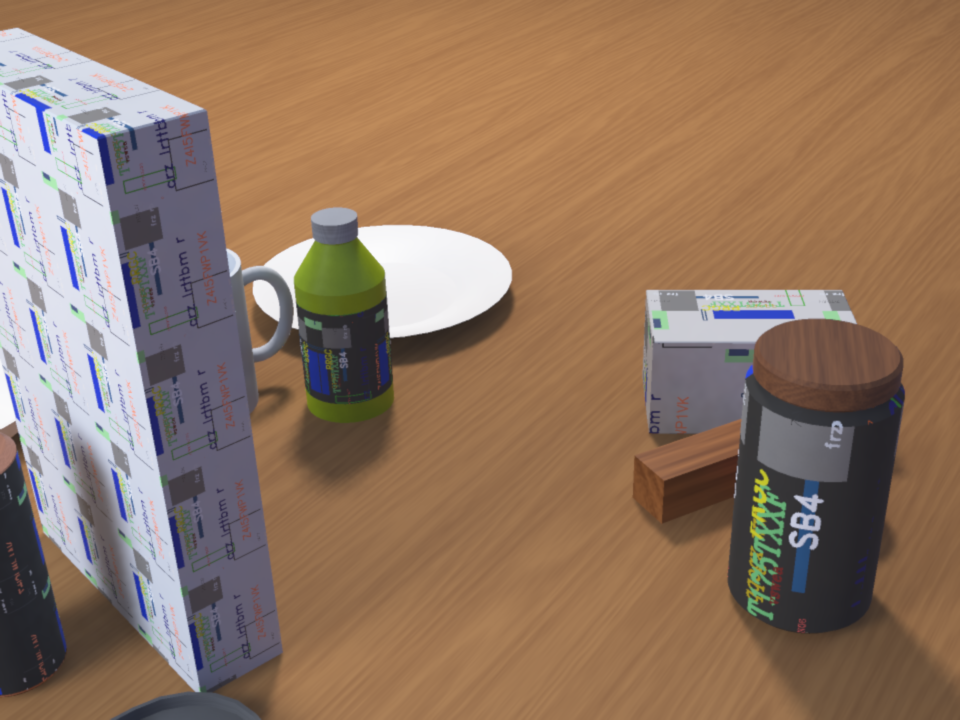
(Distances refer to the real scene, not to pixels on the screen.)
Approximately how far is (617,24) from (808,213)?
68.8 centimetres

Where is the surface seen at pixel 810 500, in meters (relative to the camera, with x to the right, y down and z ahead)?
(0.162, 0.069, 0.608)

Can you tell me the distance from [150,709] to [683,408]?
0.385 metres

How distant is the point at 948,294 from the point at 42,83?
723 millimetres

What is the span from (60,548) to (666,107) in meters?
0.912

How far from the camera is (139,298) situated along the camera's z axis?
519 millimetres

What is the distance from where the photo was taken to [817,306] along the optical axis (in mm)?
829

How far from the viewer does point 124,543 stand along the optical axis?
63.5 cm

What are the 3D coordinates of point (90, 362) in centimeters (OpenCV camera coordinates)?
(-18.1, 0.1, 57.8)

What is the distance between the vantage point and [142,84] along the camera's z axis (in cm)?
54.0

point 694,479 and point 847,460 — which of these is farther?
point 694,479

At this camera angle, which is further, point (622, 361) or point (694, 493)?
point (622, 361)

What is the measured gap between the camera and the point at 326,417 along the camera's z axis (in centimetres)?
85.1

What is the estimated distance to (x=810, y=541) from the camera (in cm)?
62.0

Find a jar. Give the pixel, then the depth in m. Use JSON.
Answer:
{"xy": [814, 473], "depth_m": 0.600}

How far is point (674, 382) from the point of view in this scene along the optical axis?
80.6cm

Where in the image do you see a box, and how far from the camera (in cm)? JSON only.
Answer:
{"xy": [131, 356], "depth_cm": 53.4}

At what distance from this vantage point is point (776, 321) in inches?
31.96

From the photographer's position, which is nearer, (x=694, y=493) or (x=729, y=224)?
(x=694, y=493)
